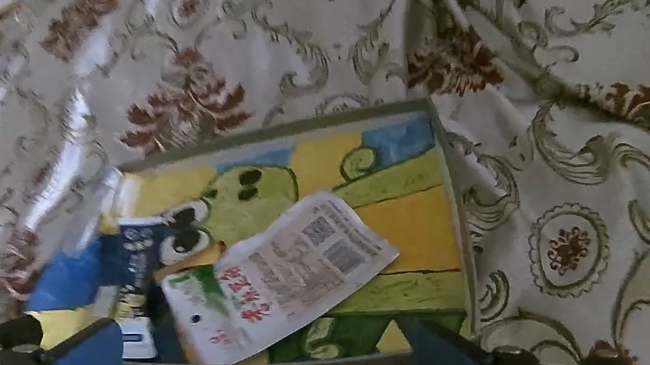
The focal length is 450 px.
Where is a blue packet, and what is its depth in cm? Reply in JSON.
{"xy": [136, 257], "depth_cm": 40.9}
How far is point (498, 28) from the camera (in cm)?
42.7
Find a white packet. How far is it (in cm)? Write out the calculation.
Location: (310, 250)
Endpoints: (184, 338), (365, 223)
Size in pixels = √((365 - 184)² + (338 - 223)²) = 214 px
Actual size ≈ 16.1 cm
Distance = focal length · actual size / size in pixels = 450 · 16.1 / 214 = 33.9 cm
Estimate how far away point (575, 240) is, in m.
0.252
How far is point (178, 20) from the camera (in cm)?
58.4
